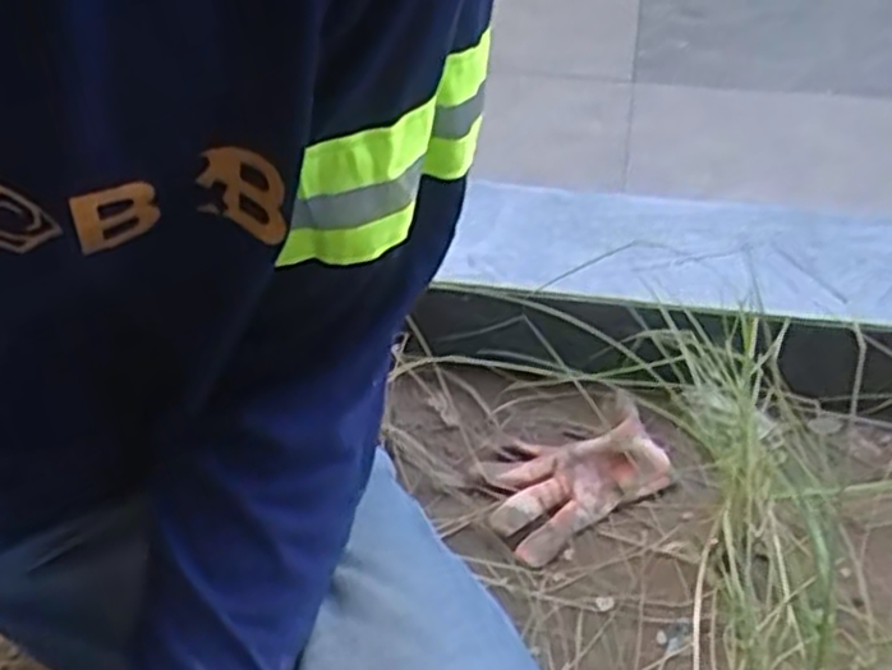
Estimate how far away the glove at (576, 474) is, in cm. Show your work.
Endpoints: (489, 526), (644, 428)
Actual size: about 15.9 cm
Size in the image = sqrt((644 - 489)^2 + (526 - 428)^2) = 183 px
Focal length: about 920 px
Depth = focal length * actual size / size in the image = 920 * 15.9 / 183 = 79.9 cm
